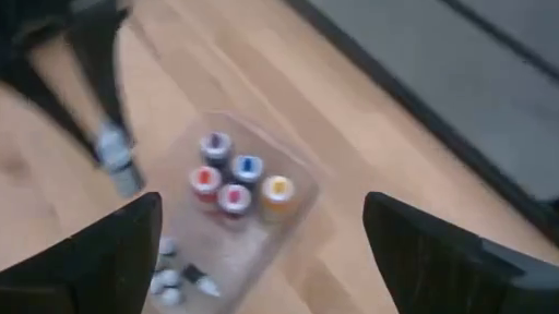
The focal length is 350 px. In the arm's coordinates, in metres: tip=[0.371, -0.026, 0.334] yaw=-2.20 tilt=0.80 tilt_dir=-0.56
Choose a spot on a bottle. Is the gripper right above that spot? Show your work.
Bottle: pixel (115, 158)
Spot straight below the gripper: (267, 288)
Gap right in the picture ≈ -0.087 m
Gap up in the picture ≈ 0.053 m
Picture right, in the arm's axes = (cos(yaw), sin(yaw)) = (cos(-2.20), sin(-2.20)) = (-0.589, -0.808)
Picture up, in the arm's axes = (-sin(yaw), cos(yaw)) = (0.808, -0.589)
Move = gap right · picture right + gap up · picture up = -0.087 · (-0.589, -0.808) + 0.053 · (0.808, -0.589) = (0.094, 0.039) m
Target = tip + move = (0.371, -0.026) + (0.094, 0.039) = (0.465, 0.013) m
Length of the move = √(0.094² + 0.039²) = 0.102 m
Lined up (within 0.02 m)? 0.102 ≥ 0.02, so no
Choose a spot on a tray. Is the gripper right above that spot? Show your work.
Tray: pixel (238, 230)
Spot straight below the gripper: (267, 288)
Gap right in the picture ≈ -0.034 m
Gap up in the picture ≈ 0.068 m
Picture right, in the arm's axes = (cos(yaw), sin(yaw)) = (cos(-2.20), sin(-2.20)) = (-0.589, -0.808)
Picture up, in the arm's axes = (-sin(yaw), cos(yaw)) = (0.808, -0.589)
Move = gap right · picture right + gap up · picture up = -0.034 · (-0.589, -0.808) + 0.068 · (0.808, -0.589) = (0.075, -0.013) m
Target = tip + move = (0.371, -0.026) + (0.075, -0.013) = (0.446, -0.039) m
Length of the move = √(0.075² + (-0.013)²) = 0.076 m
Lined up (within 0.02 m)? 0.076 ≥ 0.02, so no
